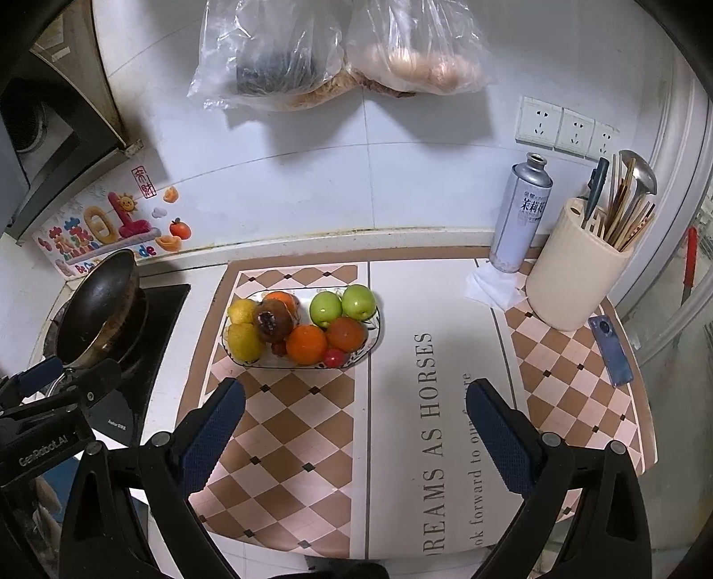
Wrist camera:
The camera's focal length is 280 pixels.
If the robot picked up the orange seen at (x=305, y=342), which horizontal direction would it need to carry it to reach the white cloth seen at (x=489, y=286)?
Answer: Right
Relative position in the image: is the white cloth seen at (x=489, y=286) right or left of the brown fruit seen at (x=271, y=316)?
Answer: Right
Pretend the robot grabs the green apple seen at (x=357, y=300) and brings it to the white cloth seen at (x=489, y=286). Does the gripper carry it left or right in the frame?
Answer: Right
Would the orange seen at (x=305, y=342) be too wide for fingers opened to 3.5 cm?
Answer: Yes
